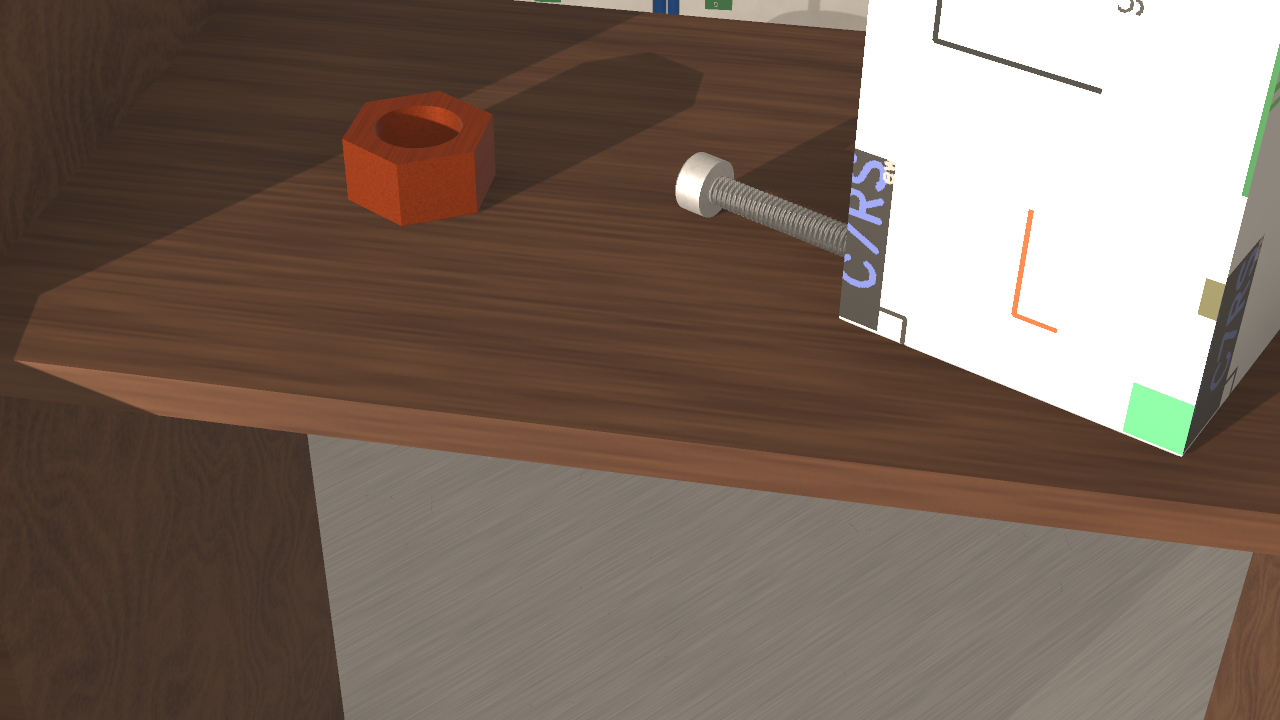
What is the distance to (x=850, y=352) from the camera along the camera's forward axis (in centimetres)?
30.0

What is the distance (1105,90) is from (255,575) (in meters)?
0.297

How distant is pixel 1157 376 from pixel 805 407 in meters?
0.056

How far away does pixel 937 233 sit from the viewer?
0.935 ft

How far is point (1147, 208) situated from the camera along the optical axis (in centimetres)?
25.9

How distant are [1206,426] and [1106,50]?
7.0 centimetres

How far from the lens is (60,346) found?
0.299 m

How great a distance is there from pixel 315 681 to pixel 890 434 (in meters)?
0.307

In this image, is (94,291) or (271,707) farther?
(271,707)

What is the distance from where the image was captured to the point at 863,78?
279mm

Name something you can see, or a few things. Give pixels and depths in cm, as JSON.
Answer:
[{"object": "nut", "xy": [419, 172], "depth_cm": 32.5}]

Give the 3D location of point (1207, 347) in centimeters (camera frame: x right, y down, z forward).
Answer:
(8.6, -0.2, 26.5)

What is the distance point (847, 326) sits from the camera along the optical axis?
0.306 metres

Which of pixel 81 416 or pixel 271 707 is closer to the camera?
pixel 81 416

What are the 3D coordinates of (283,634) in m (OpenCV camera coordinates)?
(-0.103, 0.079, 0.505)

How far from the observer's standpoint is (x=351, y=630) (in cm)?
62.6

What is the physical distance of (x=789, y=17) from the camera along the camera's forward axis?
276.6 centimetres

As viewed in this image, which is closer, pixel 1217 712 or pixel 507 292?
pixel 507 292
